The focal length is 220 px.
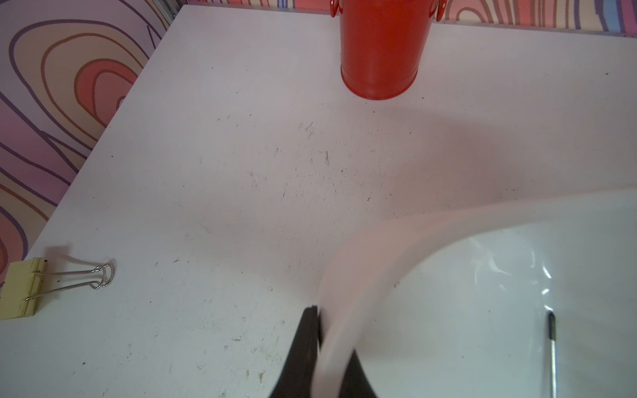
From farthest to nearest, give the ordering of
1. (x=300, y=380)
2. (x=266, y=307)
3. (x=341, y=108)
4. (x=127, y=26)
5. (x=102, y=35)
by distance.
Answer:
1. (x=127, y=26)
2. (x=102, y=35)
3. (x=341, y=108)
4. (x=266, y=307)
5. (x=300, y=380)

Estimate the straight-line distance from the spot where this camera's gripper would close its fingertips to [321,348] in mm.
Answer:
28

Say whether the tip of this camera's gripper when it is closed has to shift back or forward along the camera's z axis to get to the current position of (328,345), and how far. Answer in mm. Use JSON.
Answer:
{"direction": "back", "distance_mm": 29}

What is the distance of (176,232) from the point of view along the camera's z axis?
0.238 m

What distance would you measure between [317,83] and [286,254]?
0.199 meters

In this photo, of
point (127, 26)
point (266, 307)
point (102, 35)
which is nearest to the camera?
point (266, 307)

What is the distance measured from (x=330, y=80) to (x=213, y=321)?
27.8cm

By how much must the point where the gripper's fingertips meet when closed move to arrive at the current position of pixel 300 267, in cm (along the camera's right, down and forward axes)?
(-1.7, 1.3, 11.5)

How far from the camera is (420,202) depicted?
0.708 feet

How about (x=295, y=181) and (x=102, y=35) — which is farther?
(x=102, y=35)

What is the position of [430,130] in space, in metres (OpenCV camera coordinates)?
(0.119, -0.067, 0.239)

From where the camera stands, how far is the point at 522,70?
249 millimetres

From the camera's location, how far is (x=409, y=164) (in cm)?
23.0

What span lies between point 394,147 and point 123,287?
1.022 ft

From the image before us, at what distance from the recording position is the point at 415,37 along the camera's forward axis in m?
0.202

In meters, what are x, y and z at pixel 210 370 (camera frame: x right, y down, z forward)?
(-0.094, 0.142, 0.193)

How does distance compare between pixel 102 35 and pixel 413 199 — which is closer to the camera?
pixel 413 199

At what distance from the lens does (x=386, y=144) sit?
0.240 m

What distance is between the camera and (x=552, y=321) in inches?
6.62

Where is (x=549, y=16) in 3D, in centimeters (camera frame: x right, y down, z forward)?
(28.3, -20.6, 27.2)

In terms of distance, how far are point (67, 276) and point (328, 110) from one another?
13.08 inches

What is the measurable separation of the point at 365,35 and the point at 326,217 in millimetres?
161

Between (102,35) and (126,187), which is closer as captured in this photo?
(126,187)

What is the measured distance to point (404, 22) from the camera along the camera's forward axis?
185mm

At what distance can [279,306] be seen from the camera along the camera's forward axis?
0.202m

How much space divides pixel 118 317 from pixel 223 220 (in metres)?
0.131

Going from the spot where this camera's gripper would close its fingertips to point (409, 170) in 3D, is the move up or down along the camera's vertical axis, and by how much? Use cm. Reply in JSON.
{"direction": "up", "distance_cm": 7.5}
